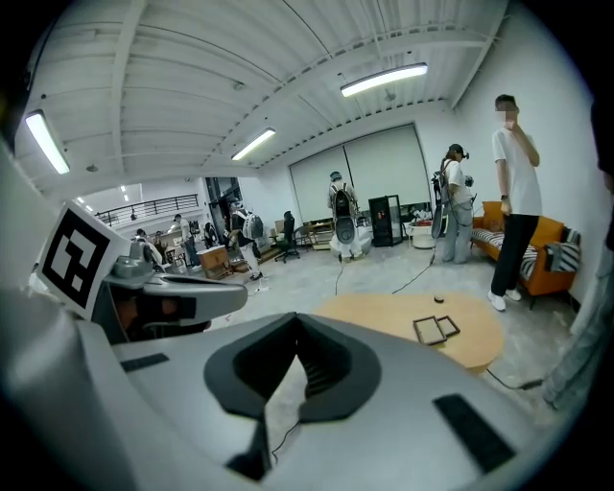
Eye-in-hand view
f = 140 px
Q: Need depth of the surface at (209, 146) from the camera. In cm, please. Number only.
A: 216.4
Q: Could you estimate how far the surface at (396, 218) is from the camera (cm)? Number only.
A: 262.5
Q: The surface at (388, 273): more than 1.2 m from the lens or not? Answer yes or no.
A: Yes
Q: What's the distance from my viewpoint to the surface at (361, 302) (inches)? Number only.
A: 30.0
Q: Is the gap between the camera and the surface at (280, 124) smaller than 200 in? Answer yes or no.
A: Yes
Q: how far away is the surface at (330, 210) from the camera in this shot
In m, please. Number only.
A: 3.637
